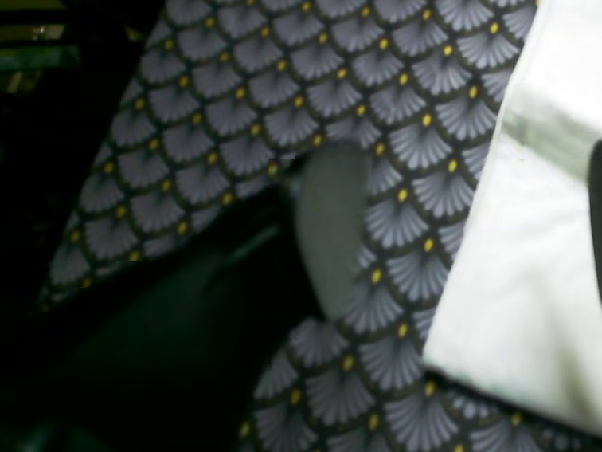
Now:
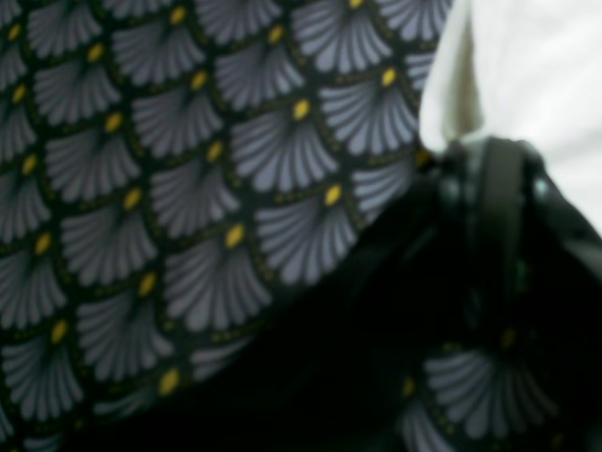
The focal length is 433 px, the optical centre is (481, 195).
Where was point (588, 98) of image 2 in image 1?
[525, 368]
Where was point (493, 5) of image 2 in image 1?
[458, 303]
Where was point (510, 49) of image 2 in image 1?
[472, 334]
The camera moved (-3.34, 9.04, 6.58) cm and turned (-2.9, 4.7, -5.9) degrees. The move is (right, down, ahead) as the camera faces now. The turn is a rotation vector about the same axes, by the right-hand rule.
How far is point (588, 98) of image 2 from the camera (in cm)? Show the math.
In image 1: (525, 368)
Lens distortion: small
Without the rotation = (525, 368) rotated by (2.9, -4.7, 5.9) degrees = (472, 344)
Parallax in y = 344 - 98 = 246 px
Pixels from centre = 344 - 195 = 149 px
Depth = (focal length * move down - pixels from centre * move ahead) / parallax = (433 * 9.04 - 149 * 6.58) / 246 = (3914.32 - 980.42) / 246 = 2933.9 / 246 = 11.9 cm
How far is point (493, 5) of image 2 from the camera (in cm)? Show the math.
In image 1: (458, 303)
Lens distortion: small
Without the rotation = (458, 303) rotated by (2.9, -4.7, 5.9) degrees = (413, 276)
Parallax in y = 276 - 5 = 271 px
Pixels from centre = 276 - 195 = 81 px
Depth = (focal length * move down - pixels from centre * move ahead) / parallax = (433 * 9.04 - 81 * 6.58) / 271 = (3914.32 - 532.98) / 271 = 3381.34 / 271 = 12.5 cm
